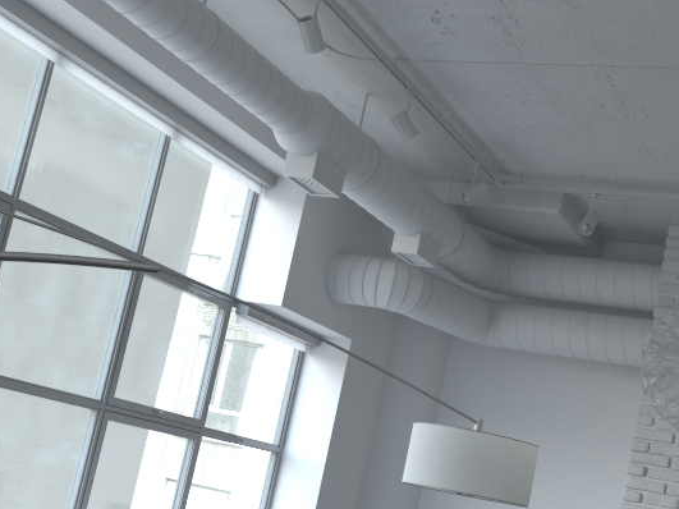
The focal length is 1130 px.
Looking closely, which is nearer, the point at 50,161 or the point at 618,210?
the point at 618,210

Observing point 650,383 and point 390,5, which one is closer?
point 650,383

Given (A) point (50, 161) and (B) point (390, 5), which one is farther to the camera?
(A) point (50, 161)

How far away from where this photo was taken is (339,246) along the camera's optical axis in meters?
7.10

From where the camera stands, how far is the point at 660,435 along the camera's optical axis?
21.6ft

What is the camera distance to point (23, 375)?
862 inches

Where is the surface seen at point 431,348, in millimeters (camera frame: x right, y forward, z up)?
(644, 7887, -658)

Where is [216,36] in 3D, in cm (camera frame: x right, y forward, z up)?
(-48, 460, 85)

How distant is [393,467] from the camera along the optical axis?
7.69 meters

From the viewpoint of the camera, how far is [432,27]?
16.3 ft

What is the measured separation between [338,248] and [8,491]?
17.6m

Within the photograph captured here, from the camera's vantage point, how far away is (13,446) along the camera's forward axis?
75.4ft

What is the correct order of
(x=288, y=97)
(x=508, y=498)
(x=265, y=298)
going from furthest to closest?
(x=265, y=298), (x=288, y=97), (x=508, y=498)

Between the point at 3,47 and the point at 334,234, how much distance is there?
1718cm

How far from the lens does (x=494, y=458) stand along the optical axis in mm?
3535

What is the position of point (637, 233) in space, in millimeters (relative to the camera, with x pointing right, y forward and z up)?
(1964, 7366, 142)

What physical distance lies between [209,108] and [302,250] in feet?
3.96

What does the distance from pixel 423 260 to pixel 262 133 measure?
1185 millimetres

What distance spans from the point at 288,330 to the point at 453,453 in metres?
3.61

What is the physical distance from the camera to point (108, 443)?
23.9 m

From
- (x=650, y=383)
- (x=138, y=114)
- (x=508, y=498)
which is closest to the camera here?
(x=508, y=498)

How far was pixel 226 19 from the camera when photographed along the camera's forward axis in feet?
17.9

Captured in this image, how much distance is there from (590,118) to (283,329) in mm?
2435
